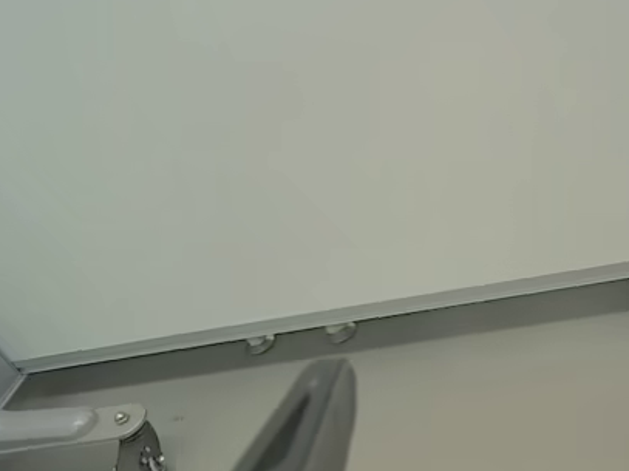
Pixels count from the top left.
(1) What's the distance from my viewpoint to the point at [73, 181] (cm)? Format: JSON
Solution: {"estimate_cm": 76.2}
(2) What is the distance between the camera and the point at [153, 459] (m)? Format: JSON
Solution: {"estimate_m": 0.772}
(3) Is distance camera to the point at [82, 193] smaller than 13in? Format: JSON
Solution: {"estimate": false}
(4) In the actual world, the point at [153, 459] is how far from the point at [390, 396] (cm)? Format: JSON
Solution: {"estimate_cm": 23.9}
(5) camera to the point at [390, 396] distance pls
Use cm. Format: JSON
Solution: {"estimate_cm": 75.3}
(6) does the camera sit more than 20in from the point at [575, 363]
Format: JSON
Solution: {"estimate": true}
